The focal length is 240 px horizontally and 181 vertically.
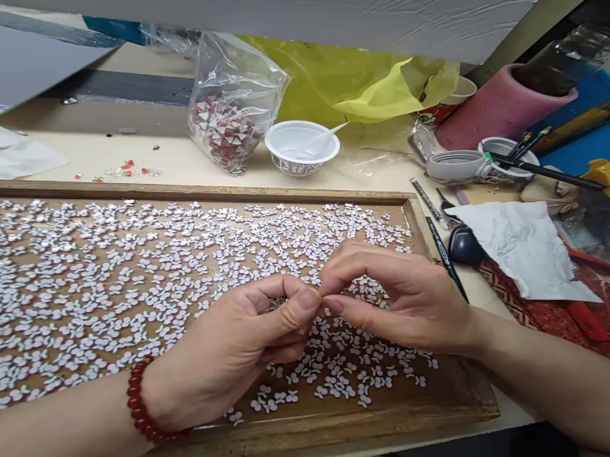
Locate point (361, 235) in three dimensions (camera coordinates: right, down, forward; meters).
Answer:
(0.064, 0.009, 0.282)

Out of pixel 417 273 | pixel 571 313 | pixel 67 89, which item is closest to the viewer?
pixel 417 273

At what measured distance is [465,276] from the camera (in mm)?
288

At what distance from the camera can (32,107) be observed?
281 millimetres

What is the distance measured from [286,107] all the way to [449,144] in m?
0.266

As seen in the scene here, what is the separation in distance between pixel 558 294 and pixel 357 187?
25.6cm

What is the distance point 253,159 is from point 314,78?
14.0cm

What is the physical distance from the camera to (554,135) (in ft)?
1.088

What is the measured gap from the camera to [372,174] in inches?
13.14

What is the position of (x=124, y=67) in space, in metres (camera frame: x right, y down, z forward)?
(-0.280, -0.331, 0.344)

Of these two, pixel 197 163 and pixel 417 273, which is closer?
pixel 417 273

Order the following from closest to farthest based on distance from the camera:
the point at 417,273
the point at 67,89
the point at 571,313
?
the point at 417,273
the point at 571,313
the point at 67,89

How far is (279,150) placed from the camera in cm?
29.4

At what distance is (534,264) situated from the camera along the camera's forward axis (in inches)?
10.95

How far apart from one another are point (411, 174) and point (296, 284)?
0.276 meters

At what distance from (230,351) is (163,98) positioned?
0.431 meters

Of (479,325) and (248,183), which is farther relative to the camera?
(248,183)

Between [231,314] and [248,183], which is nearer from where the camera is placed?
[231,314]

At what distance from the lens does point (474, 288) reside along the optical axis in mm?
280

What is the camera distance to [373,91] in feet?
0.742

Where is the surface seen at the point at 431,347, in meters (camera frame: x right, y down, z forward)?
(0.075, 0.093, 0.153)

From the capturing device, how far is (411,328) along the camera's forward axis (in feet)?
0.490

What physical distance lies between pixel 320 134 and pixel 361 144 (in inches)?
3.83
